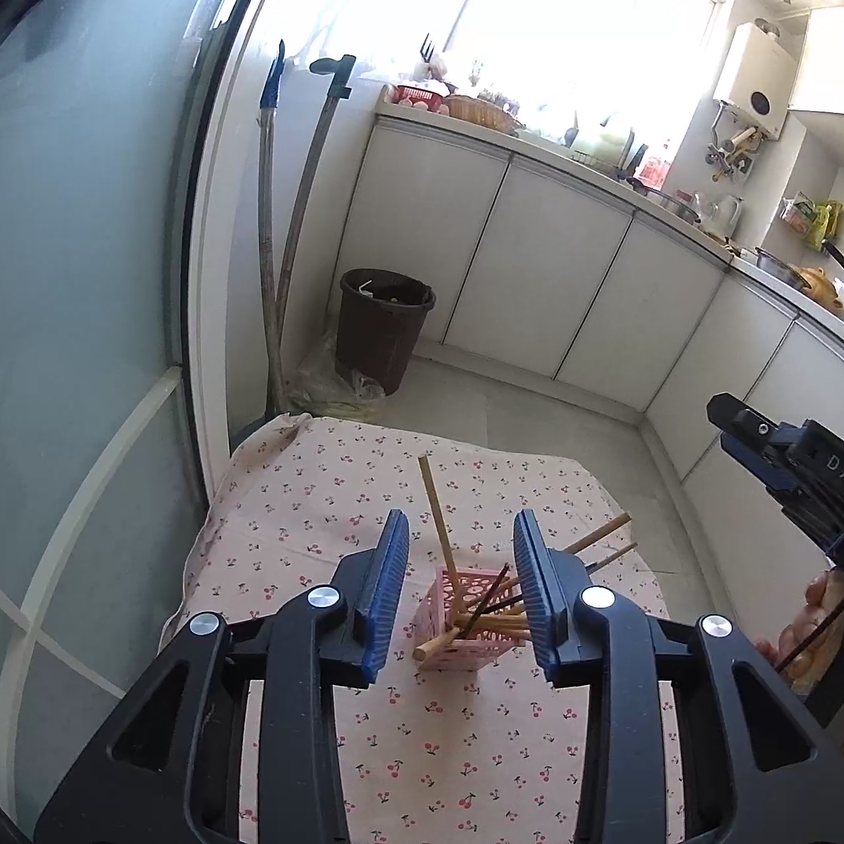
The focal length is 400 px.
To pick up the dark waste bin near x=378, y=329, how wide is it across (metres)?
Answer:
0.216 meters.
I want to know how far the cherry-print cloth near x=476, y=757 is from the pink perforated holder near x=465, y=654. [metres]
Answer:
0.120 meters.
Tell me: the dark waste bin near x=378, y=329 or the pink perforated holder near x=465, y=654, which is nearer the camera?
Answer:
The pink perforated holder.
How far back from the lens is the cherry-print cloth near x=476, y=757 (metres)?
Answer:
0.286 meters.
